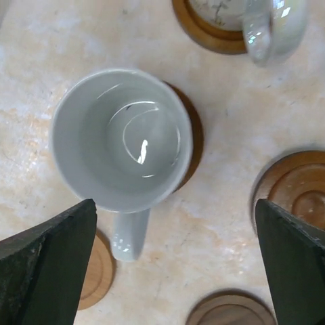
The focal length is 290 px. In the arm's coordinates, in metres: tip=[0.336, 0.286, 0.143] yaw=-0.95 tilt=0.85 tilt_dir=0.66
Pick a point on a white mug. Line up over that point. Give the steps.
White mug: at (119, 139)
Spot straight below the gripper: (184, 183)
Gap right in the picture ≈ -0.060 m
Gap up in the picture ≈ 0.040 m
Picture right, in the arm's axes = (cos(yaw), sin(yaw)) = (cos(-0.95), sin(-0.95)) = (0.582, -0.813)
Picture up, in the arm's axes = (-sin(yaw), cos(yaw)) = (0.813, 0.582)
Move = gap right · picture right + gap up · picture up = -0.060 · (0.582, -0.813) + 0.040 · (0.813, 0.582) = (-0.002, 0.072) m
Target = tip + move = (0.336, 0.286) + (-0.002, 0.072) = (0.334, 0.358) m
Distance to move = √((-0.002)² + 0.072²) = 0.072 m
Already lined up (within 0.02 m)? 0.072 ≥ 0.02, so no
